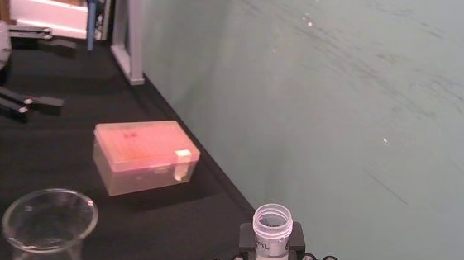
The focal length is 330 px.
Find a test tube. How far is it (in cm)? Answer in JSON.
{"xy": [272, 219], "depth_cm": 15.2}
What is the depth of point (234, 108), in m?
1.042
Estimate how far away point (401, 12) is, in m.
0.644
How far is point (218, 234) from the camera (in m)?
0.412
